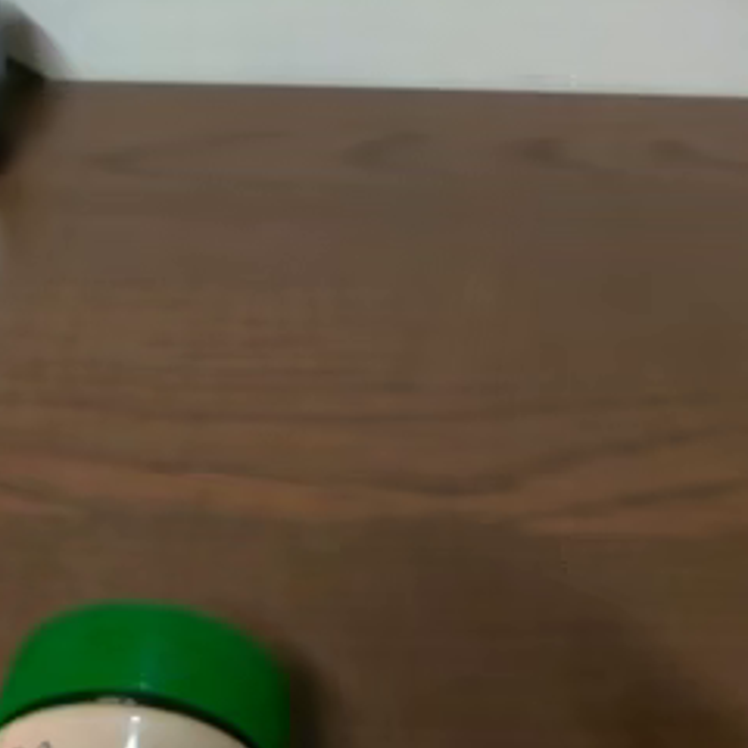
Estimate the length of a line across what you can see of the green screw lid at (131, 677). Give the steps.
True size ~ 5.9 cm
Edges: (15, 659), (286, 702)
Size in the image = sqrt((286 - 15)**2 + (702 - 659)**2) = 274 px
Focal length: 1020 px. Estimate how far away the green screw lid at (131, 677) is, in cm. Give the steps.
Distance from the camera = focal length * true size / size in the image = 1020 * 5.9 / 274 = 22.0 cm
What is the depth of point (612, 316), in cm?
42.1
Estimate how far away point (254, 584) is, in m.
0.301
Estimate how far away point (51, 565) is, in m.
0.306
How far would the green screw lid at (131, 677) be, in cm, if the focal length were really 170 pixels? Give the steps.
Distance from the camera = focal length * true size / size in the image = 170 * 5.9 / 274 = 3.7 cm
